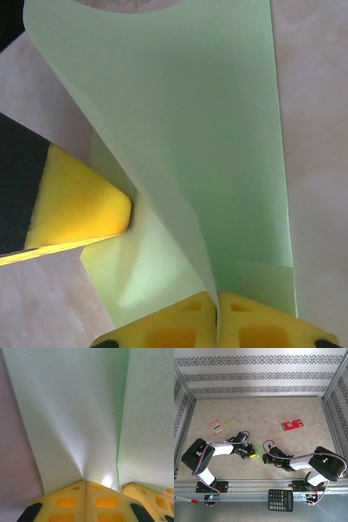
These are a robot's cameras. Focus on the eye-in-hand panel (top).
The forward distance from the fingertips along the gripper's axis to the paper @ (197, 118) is 1.6 in.
